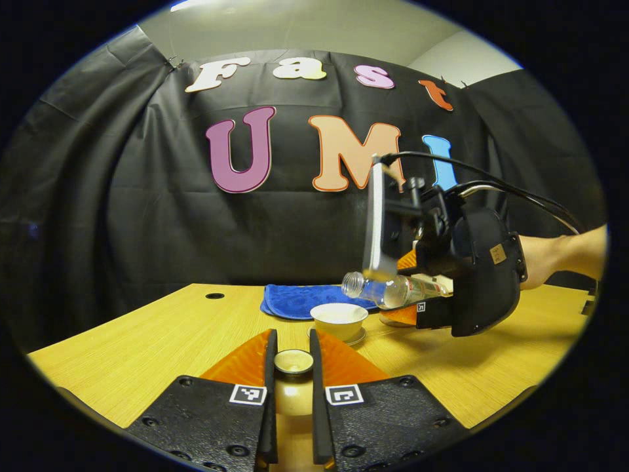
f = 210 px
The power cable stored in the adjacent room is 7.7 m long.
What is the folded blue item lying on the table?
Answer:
It appears to be a folded cloth or towel.
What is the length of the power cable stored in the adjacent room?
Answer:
The power cable stored in the adjacent room is 7.7 m long.
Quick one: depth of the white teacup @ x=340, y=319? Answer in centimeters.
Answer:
From the viewpoint of this photo, the white teacup @ x=340, y=319 is 28.6 cm away.
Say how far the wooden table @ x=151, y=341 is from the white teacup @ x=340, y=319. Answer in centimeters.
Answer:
The vector from the wooden table @ x=151, y=341 to the white teacup @ x=340, y=319 has a length of 31.4 cm.
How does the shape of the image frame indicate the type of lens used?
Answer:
The rounded view with dark corners suggests a wide-angle fisheye lens.
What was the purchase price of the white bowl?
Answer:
Cannot be determined from the photo.
